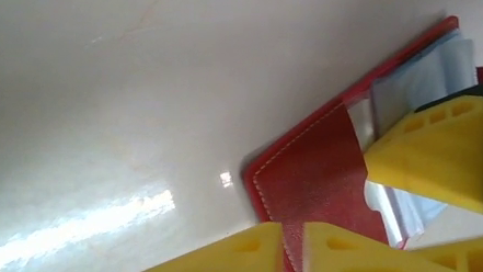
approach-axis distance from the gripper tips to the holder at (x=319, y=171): 0.077 meters.
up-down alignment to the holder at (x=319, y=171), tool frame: 0.039 meters down.
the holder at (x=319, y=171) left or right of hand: Right.
